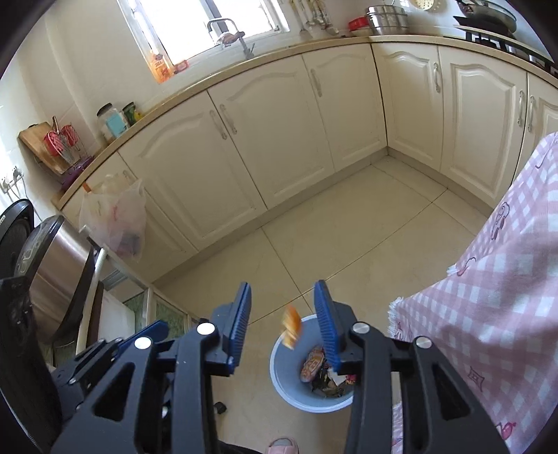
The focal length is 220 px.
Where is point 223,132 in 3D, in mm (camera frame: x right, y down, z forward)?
(-234, -411, 779)

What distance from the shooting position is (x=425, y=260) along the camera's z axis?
2.381 feet

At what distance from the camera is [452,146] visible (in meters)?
0.70

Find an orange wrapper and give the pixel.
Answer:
[291,327]

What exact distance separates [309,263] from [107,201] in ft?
2.90

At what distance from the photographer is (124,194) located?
0.65 metres

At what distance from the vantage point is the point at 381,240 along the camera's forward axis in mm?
866

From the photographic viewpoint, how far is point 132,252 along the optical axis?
29.48 inches

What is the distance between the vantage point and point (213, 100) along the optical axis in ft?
2.23

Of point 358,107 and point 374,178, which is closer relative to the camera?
point 358,107

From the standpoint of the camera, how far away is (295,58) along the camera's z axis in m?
0.68

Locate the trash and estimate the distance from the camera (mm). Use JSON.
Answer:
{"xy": [314, 363], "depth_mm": 565}

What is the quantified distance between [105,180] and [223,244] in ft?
2.25

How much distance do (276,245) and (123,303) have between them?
2.442ft

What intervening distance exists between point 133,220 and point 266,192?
63.3 centimetres

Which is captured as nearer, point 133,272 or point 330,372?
point 330,372

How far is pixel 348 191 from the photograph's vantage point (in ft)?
3.71

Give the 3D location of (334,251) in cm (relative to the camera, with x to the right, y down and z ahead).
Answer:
(23.0, 7.5, 91.5)

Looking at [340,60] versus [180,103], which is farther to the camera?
[340,60]
